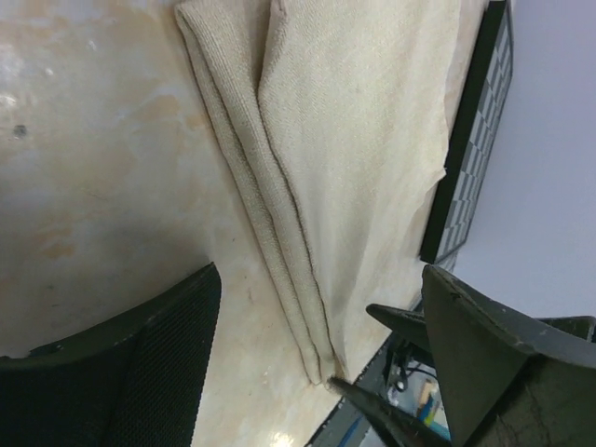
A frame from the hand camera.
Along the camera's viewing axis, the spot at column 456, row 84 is 16 inches out.
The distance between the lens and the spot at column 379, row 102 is 9 inches.
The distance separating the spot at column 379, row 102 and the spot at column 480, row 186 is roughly 22 inches.
